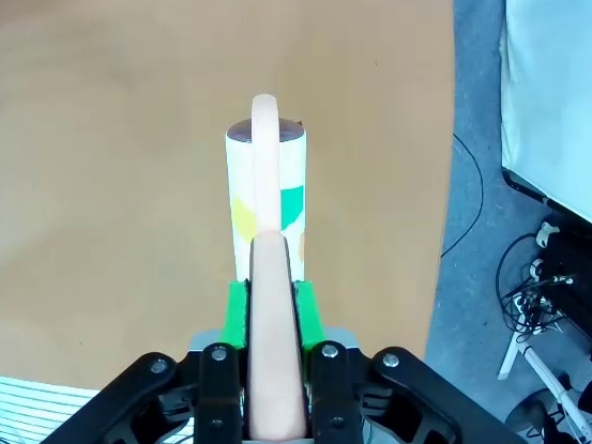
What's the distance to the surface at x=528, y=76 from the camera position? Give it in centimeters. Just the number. 82.6
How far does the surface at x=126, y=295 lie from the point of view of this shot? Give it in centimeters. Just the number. 42.5
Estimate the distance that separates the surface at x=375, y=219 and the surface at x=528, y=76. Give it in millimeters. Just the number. 757
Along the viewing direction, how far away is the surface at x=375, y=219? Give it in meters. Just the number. 0.413
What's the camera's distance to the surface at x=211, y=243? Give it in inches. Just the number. 16.2
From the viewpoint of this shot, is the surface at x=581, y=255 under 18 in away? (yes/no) No
